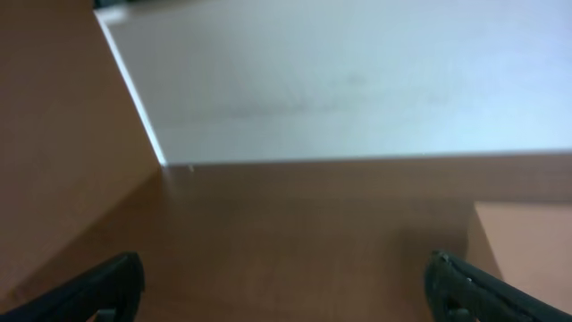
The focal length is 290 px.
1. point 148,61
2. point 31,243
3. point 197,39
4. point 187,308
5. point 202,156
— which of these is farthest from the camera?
point 202,156

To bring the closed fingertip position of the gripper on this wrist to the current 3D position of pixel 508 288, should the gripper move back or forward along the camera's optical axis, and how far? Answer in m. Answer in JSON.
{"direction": "back", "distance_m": 0.028}

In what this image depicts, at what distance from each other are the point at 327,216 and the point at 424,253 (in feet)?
0.524

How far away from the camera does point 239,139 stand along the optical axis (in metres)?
0.709

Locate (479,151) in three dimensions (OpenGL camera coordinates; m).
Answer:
(0.384, 0.021, -0.576)

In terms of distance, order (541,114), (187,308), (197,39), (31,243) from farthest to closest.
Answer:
(197,39) → (541,114) → (31,243) → (187,308)

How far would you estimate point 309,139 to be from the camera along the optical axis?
66.0 centimetres

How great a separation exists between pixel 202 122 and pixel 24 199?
14.36 inches

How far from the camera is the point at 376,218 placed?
0.468 meters

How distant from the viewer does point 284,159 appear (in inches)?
27.64

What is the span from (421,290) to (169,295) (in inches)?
12.91

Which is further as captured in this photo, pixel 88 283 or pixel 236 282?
pixel 236 282

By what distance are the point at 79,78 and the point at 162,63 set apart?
168 millimetres

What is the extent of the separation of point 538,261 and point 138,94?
79.6 centimetres

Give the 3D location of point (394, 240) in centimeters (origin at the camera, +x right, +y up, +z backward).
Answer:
(15.6, -11.3, -42.0)

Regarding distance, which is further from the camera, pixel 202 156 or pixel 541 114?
pixel 202 156

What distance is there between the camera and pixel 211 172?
28.61 inches

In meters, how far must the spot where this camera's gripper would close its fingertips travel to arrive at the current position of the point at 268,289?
0.314

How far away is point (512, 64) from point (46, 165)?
0.839 m

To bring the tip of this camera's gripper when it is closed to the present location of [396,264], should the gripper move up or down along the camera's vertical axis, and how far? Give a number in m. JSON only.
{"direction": "down", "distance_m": 0.101}

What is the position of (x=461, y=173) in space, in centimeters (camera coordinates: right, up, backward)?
(32.7, -2.1, -54.0)

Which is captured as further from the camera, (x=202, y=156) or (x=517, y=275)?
(x=202, y=156)

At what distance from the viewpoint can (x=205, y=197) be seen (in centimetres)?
61.9

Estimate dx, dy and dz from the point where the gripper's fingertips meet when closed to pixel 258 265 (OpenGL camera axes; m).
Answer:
(-0.040, -0.116, -0.325)

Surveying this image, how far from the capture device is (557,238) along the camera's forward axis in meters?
0.249

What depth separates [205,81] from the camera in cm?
65.8

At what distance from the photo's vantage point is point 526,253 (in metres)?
0.242
